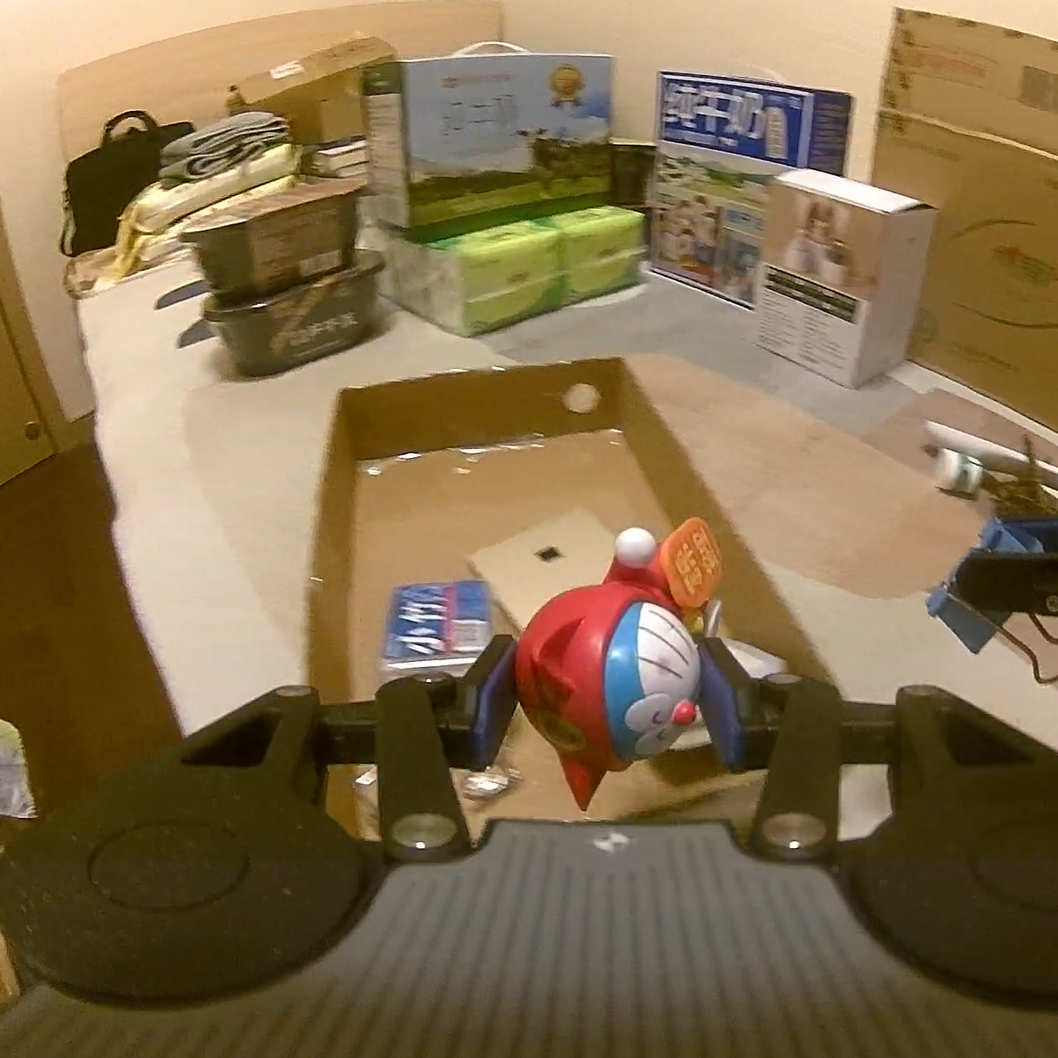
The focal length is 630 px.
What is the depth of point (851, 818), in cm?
25.4
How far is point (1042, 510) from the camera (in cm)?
40.3
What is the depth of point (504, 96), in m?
0.572
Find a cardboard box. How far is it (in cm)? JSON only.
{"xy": [845, 248], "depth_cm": 52.0}
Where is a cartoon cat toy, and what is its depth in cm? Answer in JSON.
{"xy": [606, 661], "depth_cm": 13.0}
